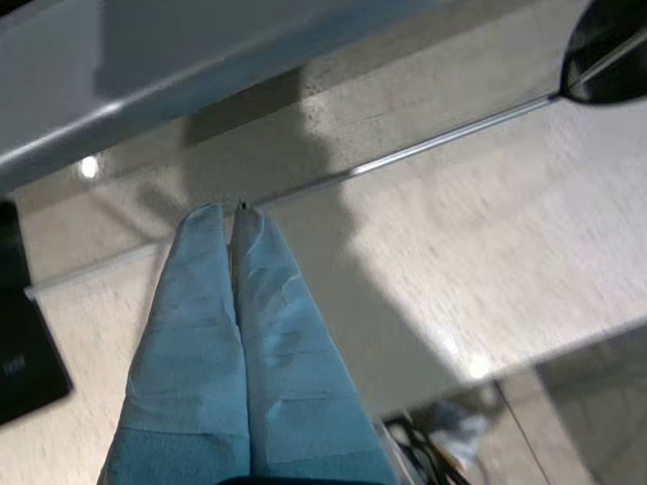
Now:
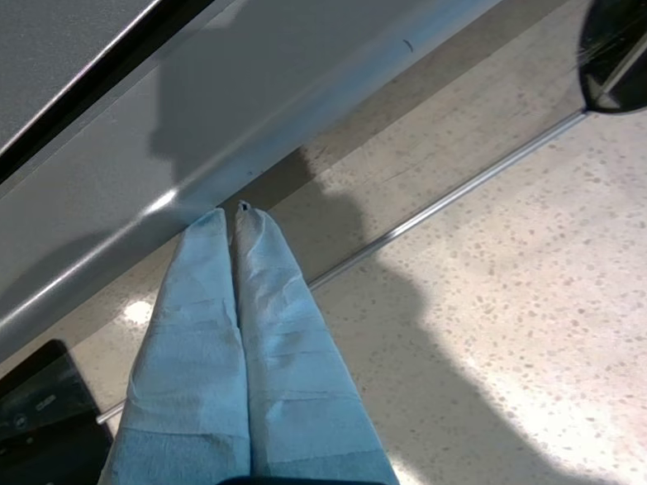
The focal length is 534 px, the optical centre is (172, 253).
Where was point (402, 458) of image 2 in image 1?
hidden
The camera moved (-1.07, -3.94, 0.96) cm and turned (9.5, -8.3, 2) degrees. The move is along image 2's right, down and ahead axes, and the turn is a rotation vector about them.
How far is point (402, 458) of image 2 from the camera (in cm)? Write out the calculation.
Same point in image 1: hidden, so can't triangulate
Depth by eye ~ 34.1 cm
